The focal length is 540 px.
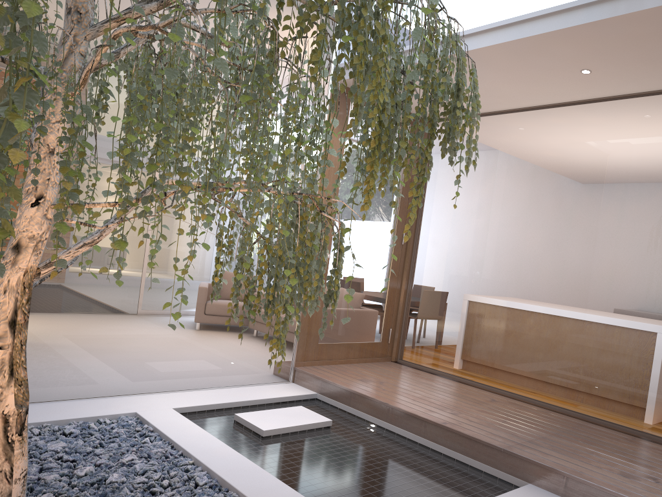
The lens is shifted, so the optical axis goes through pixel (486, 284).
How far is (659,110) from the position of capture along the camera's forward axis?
3921mm

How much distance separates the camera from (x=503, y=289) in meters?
4.72

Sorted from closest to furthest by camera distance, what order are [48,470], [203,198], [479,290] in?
[203,198]
[48,470]
[479,290]

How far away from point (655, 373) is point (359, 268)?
2813mm

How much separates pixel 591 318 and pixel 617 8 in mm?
2136

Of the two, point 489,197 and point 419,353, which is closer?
point 489,197

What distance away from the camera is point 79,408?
134 inches

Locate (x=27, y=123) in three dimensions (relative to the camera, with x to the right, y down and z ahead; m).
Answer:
(-0.69, -0.24, 0.82)

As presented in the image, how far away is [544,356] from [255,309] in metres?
2.57

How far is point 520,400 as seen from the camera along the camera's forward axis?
458cm

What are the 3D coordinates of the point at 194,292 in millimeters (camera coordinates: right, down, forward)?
(-2131, 55, 3998)

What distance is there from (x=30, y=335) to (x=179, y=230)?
2884mm

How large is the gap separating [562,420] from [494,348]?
1.00 m

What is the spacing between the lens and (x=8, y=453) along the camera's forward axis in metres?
1.45

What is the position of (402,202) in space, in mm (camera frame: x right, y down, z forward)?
(-822, -814, 5373)

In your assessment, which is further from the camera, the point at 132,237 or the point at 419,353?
the point at 419,353

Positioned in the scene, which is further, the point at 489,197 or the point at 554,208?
the point at 489,197

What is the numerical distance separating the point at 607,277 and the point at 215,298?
106 inches

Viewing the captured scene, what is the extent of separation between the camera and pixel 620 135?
4109 mm

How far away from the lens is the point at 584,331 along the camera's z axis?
419 centimetres

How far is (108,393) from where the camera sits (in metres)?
3.66

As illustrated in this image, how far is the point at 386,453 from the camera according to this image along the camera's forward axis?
11.1 ft

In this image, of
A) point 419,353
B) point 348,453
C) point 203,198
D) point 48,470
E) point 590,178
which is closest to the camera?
point 203,198
